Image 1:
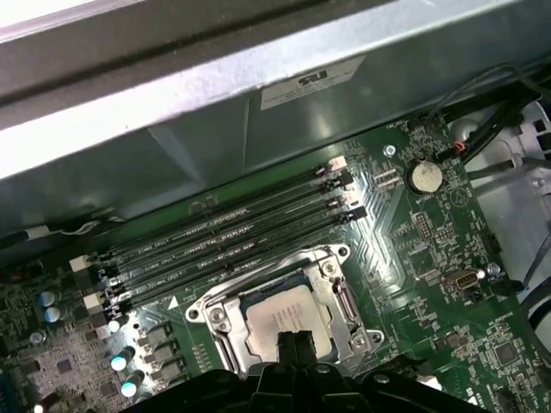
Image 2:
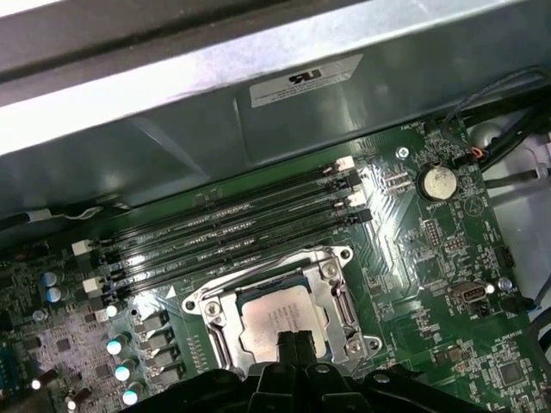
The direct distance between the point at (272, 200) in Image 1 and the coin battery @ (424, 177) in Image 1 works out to 9.6 cm.
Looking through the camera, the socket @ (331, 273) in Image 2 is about 19.7 cm away.
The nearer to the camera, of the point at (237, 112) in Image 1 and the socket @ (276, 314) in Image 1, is the point at (237, 112) in Image 1.
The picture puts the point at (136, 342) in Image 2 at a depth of 19.5 cm.
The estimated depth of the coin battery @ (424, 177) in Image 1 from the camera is 21.1 cm.
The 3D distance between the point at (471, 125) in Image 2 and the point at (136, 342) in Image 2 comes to 25.1 cm.
